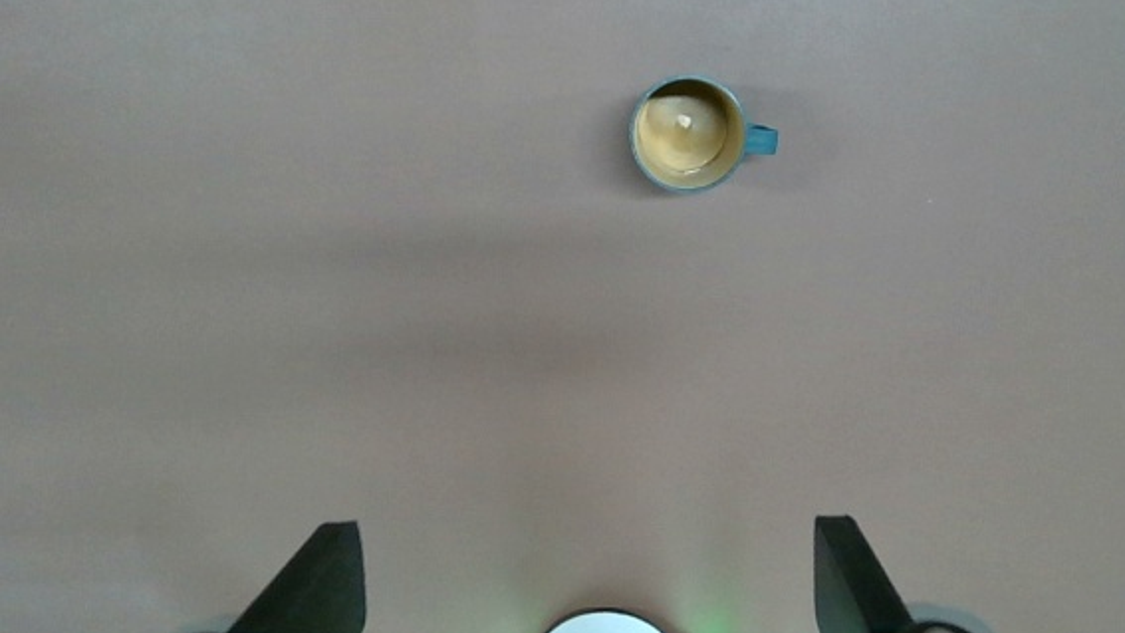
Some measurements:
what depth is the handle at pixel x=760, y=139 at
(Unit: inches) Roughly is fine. 24
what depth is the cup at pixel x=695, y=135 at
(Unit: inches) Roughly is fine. 24
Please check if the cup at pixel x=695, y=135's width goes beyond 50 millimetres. yes
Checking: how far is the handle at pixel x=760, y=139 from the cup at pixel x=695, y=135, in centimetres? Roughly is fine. 5
